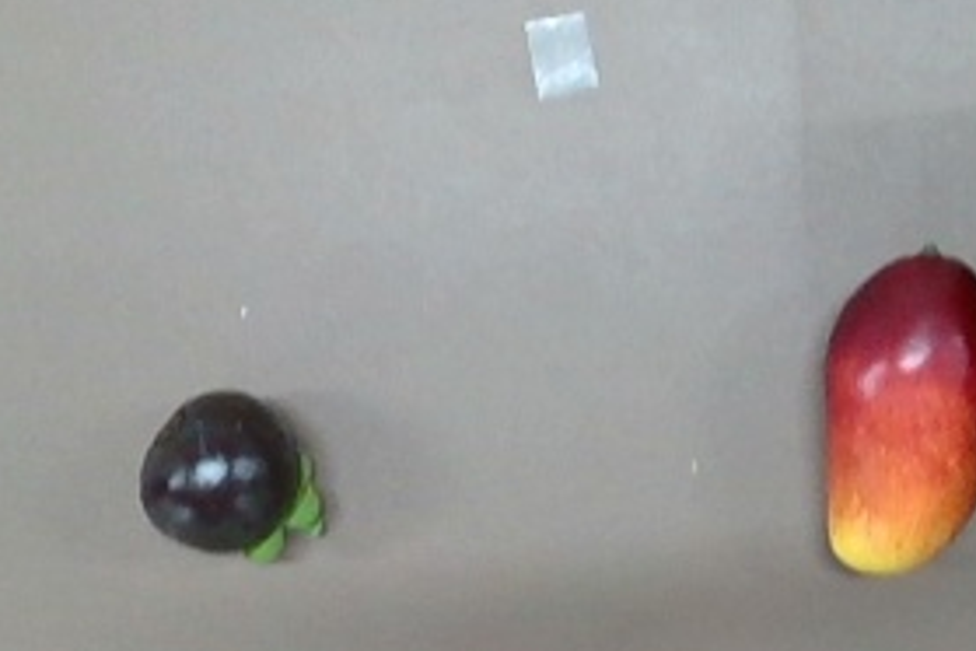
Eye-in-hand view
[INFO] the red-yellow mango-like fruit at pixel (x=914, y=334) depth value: 48.4 centimeters
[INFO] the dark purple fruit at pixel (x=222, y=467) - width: 6.2 centimeters
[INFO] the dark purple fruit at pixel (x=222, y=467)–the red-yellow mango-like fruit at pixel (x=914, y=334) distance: 25.6 centimeters
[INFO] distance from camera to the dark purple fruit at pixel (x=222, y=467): 49.9 centimeters
